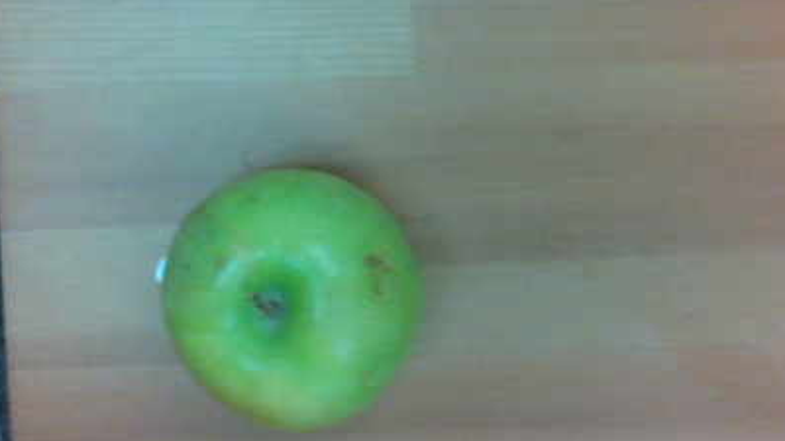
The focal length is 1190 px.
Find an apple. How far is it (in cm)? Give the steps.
Location: (293, 294)
Edges: (202, 204), (383, 386)
Size in the image = sqrt((383 - 202)^2 + (386 - 204)^2) = 257 px
True size ≈ 6.7 cm
Distance = focal length * true size / size in the image = 1190 * 6.7 / 257 = 31.0 cm
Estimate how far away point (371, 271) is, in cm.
30.9
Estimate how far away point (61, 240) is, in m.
0.365
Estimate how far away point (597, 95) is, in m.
0.364
